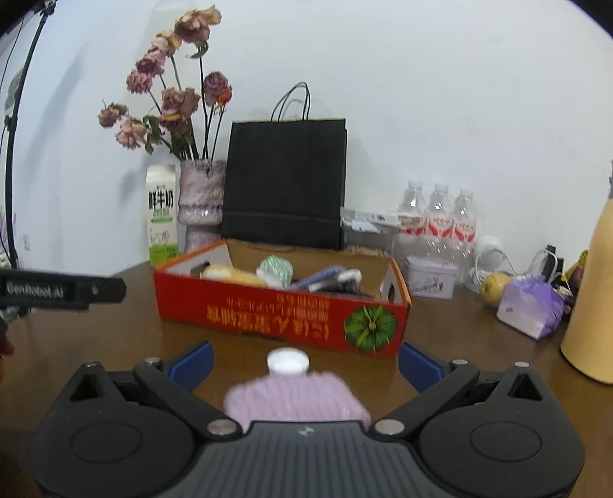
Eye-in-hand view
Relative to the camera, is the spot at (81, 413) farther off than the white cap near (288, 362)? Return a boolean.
false

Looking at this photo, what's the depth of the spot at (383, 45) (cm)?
50.8 centimeters

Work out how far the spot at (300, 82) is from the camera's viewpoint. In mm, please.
578 millimeters

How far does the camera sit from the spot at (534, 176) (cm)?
52.0 centimeters

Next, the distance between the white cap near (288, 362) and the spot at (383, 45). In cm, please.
72.2 centimeters

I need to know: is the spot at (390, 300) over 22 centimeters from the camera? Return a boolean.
true

